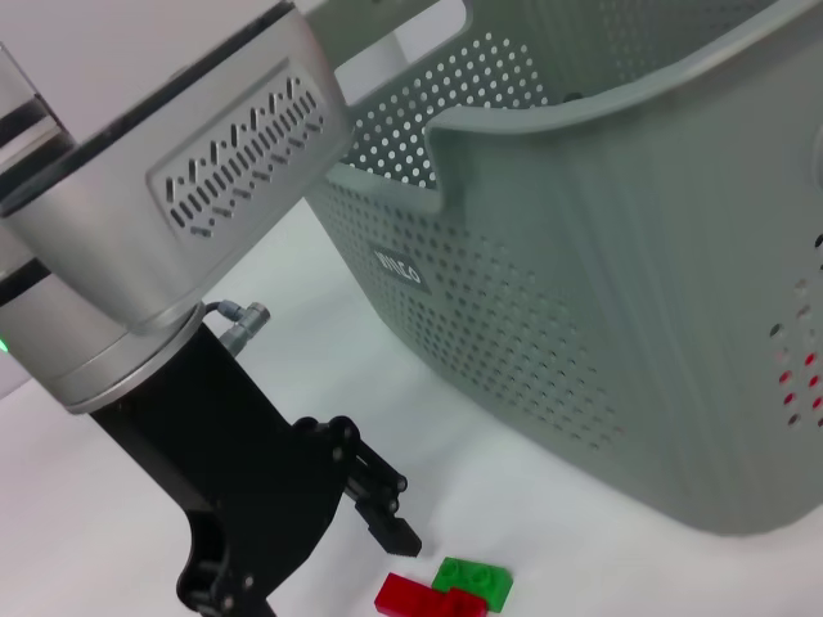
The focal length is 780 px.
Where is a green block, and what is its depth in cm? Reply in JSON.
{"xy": [484, 581], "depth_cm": 33.2}
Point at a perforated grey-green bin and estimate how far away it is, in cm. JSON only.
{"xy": [598, 260], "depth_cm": 22.8}
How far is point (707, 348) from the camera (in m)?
0.237
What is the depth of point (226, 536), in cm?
26.2
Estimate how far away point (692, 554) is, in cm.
31.1
